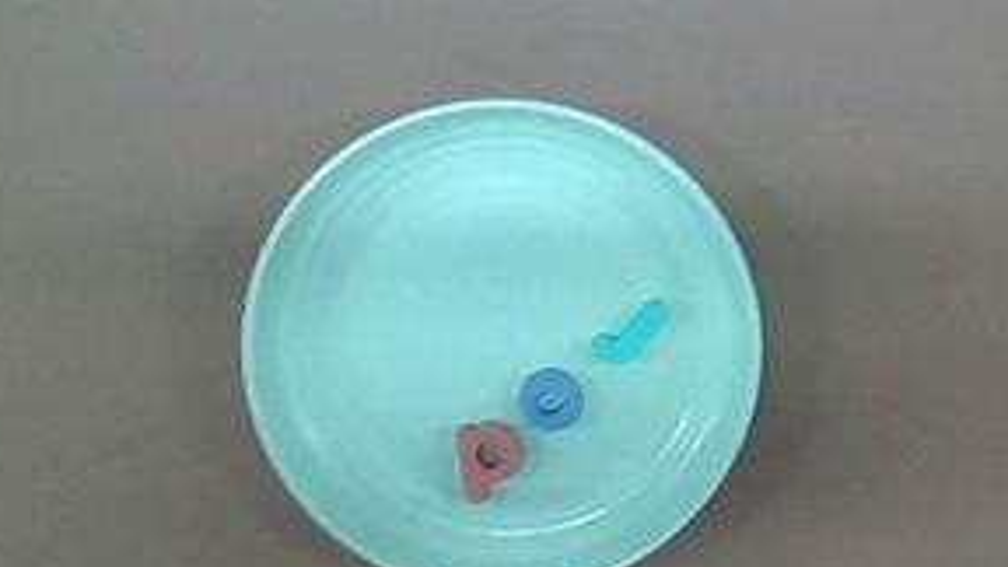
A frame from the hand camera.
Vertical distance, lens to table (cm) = 53.6
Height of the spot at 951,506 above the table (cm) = 0.0
